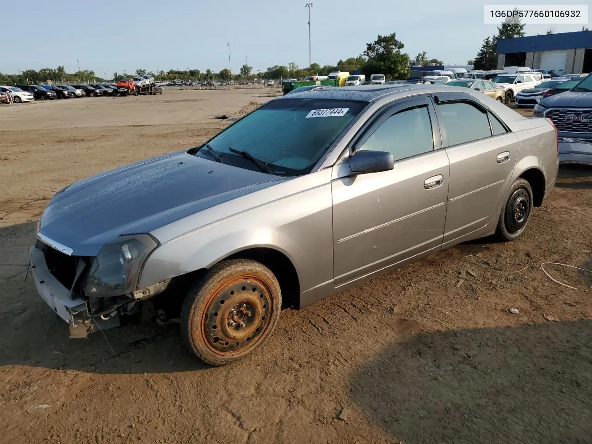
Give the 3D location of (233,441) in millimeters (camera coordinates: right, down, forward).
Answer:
(-314, 1102, 2236)

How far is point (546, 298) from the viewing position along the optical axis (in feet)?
11.7

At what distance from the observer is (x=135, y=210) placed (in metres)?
2.80

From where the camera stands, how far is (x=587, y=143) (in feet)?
23.2

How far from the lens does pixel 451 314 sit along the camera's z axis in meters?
3.38

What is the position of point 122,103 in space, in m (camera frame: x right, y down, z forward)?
(-14.01, -9.57, 36.00)

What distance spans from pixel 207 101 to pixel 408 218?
115 feet

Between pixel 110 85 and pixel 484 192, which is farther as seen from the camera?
pixel 110 85

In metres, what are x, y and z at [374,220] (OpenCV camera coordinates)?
(0.56, -0.01, 3.19)

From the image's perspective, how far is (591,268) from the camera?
4.06 metres

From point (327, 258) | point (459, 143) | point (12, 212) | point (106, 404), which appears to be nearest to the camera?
point (106, 404)

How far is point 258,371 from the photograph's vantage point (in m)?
2.78

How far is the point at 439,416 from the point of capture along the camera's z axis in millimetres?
2373

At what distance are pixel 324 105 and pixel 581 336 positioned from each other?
8.18ft

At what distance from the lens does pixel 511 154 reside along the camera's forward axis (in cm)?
420

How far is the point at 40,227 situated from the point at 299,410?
2123 millimetres

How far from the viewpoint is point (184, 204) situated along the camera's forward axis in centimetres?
275

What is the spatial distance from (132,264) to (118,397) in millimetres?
807

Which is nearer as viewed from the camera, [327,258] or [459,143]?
[327,258]

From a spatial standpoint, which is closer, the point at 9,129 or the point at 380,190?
the point at 380,190

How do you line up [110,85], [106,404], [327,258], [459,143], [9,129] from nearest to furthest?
1. [106,404]
2. [327,258]
3. [459,143]
4. [9,129]
5. [110,85]

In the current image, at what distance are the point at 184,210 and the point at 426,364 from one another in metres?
1.77

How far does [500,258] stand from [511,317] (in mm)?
1152
